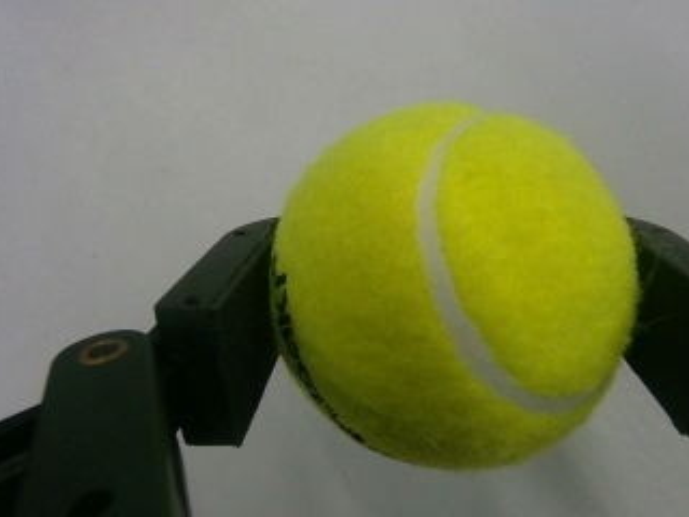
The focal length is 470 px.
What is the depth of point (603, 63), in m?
0.17
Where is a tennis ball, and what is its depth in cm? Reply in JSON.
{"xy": [453, 261], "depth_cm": 6.4}
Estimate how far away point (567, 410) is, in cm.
7.2
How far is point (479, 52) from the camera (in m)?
0.17
